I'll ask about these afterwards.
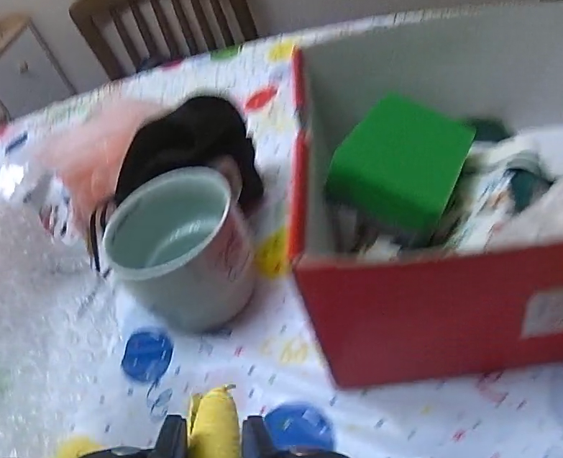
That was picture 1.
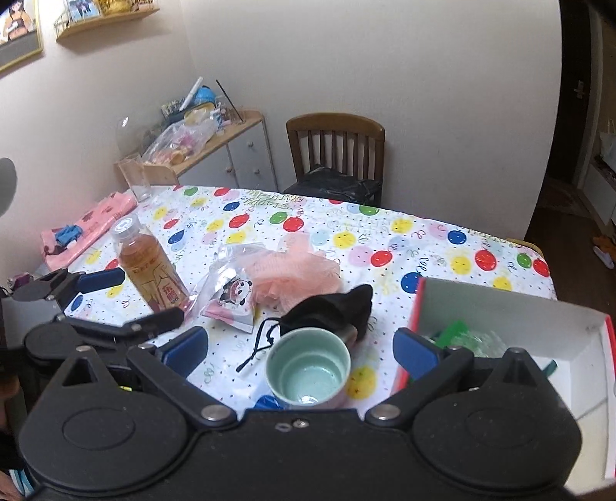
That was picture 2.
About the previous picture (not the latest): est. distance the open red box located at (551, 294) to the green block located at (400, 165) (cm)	12.1
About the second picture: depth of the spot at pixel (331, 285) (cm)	38.2
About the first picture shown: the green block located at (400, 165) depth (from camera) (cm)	30.1
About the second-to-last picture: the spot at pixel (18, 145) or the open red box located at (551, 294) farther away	spot at pixel (18, 145)
